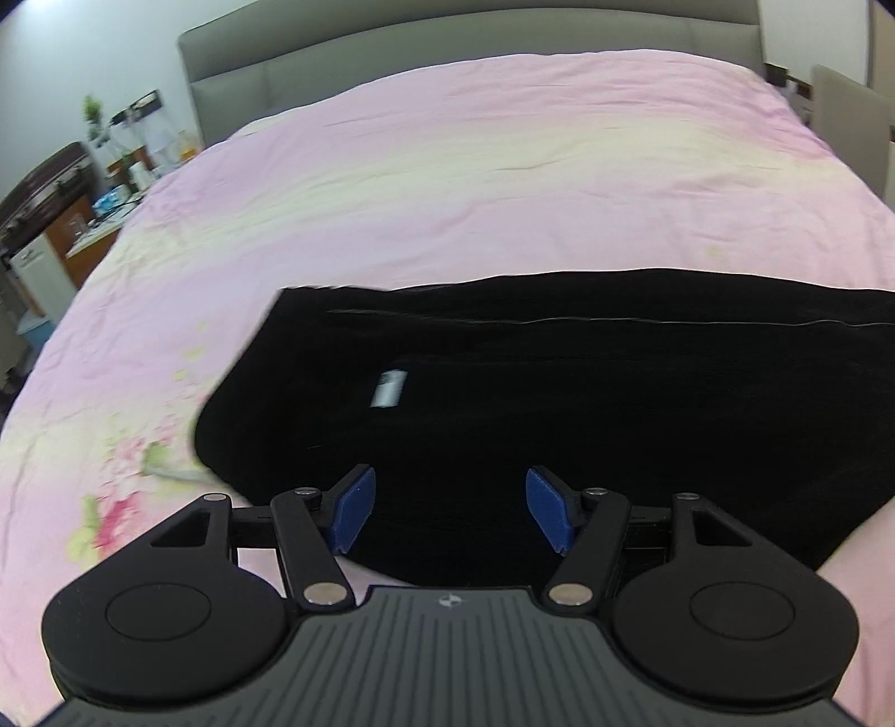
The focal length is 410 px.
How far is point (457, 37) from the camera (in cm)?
84.3
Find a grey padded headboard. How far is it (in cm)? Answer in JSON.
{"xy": [392, 56], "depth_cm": 87.6}
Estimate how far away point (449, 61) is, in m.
0.874
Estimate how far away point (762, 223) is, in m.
0.414
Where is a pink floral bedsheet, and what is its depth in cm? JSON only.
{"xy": [448, 168], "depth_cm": 57.7}
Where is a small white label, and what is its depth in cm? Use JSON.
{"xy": [389, 387], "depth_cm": 30.7}
